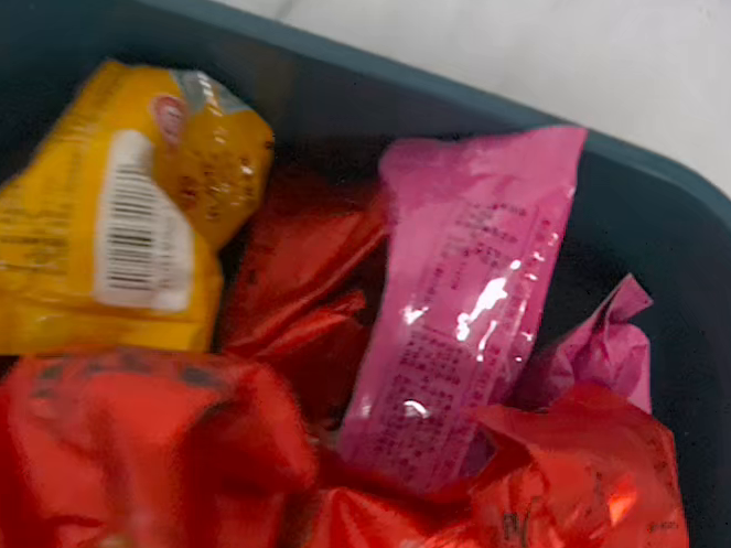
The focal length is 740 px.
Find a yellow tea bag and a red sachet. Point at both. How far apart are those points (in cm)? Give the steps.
Yellow tea bag: pixel (79, 262), depth ≈ 15.7 cm
Red sachet: pixel (579, 511), depth ≈ 14.7 cm
Offset across the image ≈ 11.3 cm
Depth offset = 15.7 - 14.7 = 1.0 cm
Straight-line distance = sqrt(offset across the image^2 + depth offset^2) = sqrt(11.3^2 + 1.0^2) = 11.3 cm
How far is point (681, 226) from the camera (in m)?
0.186
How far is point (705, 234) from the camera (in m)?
0.183
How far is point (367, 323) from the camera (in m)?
0.191
